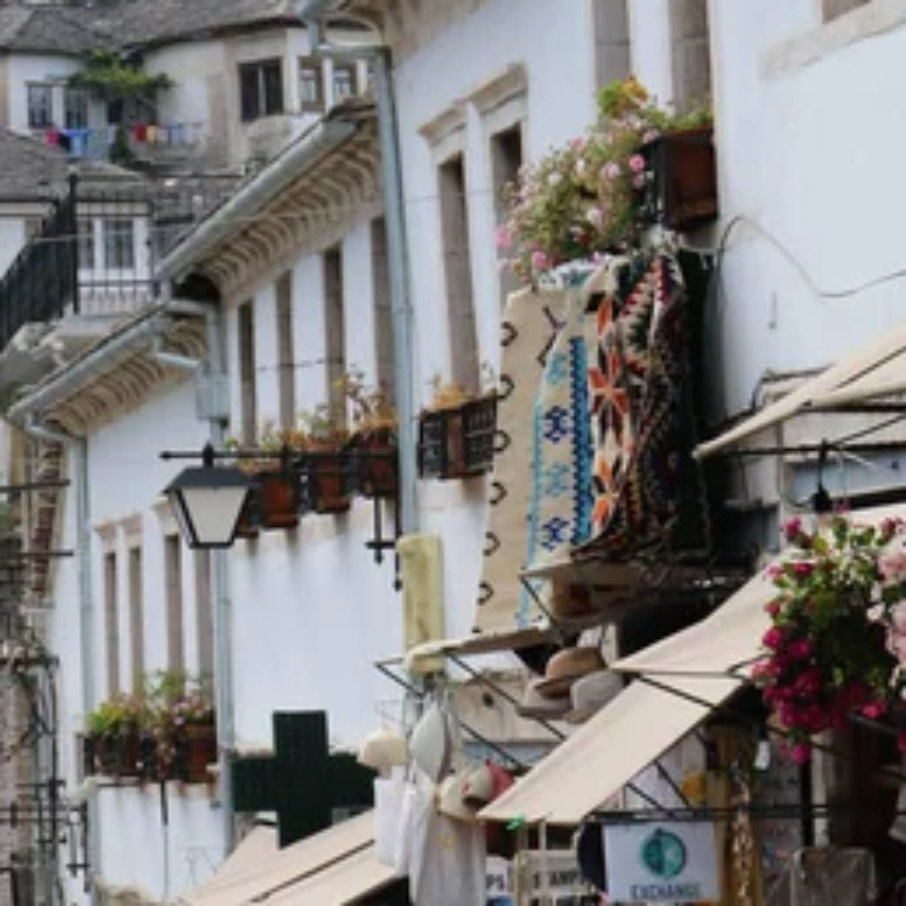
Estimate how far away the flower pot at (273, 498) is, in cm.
2723.4
